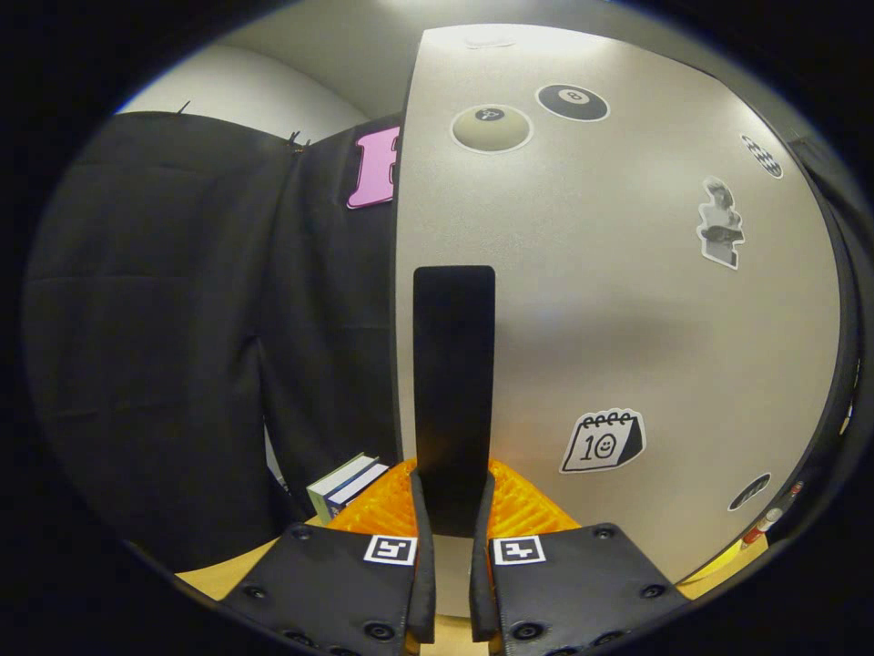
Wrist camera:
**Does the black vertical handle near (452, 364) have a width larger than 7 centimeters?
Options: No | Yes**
No

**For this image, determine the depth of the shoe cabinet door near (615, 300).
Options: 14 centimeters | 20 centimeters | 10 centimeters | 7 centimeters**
14 centimeters

